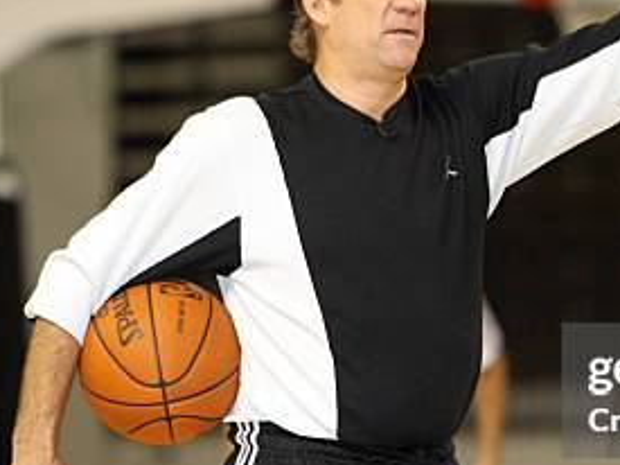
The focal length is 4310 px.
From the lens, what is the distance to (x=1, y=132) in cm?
2256

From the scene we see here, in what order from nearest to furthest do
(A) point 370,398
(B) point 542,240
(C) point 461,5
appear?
(A) point 370,398 < (C) point 461,5 < (B) point 542,240

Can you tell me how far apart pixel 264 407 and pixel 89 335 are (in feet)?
1.67

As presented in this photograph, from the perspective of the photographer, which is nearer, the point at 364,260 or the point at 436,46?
the point at 364,260

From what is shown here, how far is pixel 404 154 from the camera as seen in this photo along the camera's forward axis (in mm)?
6806

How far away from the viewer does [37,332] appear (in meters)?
6.82

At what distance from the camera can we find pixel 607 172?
21.9 m

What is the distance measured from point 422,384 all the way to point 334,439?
16 cm

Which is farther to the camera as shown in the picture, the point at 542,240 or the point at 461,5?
the point at 542,240

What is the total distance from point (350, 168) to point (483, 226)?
1.11ft

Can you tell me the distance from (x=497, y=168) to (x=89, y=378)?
30.0 inches

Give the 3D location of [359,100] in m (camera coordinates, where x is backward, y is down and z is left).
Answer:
(-6.86, -0.21, -0.08)

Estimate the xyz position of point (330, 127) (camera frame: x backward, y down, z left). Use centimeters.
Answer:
(-682, -17, -3)

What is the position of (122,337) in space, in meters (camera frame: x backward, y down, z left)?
(-7.11, 0.17, 0.31)

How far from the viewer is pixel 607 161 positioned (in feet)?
72.0

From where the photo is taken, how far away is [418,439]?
21.8 ft

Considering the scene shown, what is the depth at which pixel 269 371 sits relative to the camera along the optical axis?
6.72m

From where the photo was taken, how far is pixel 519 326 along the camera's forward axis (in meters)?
21.7

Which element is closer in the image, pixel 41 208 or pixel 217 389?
pixel 217 389

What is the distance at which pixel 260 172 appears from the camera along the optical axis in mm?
6805

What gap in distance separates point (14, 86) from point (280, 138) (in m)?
15.9

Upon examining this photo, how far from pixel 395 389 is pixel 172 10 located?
9998 mm

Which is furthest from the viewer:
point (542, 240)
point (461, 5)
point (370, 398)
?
point (542, 240)
